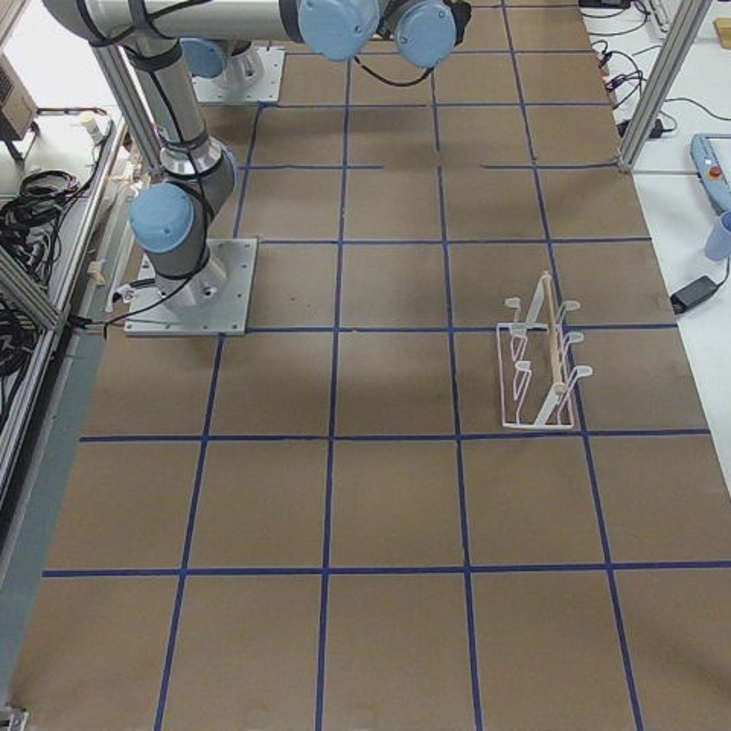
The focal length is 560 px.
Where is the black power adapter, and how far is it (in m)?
(684, 297), 1.285 m
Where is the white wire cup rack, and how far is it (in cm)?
(536, 376), 111.8 cm
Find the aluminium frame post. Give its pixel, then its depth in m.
(683, 34), 1.106 m
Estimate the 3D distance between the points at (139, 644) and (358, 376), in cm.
58.6
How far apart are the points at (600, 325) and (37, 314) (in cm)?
179.6
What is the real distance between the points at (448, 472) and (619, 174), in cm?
89.1
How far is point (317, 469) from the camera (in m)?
1.032
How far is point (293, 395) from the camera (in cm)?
111.1
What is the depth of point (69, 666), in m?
0.875
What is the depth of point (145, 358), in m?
1.149
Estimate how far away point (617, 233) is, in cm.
130.6
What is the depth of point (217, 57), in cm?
133.8
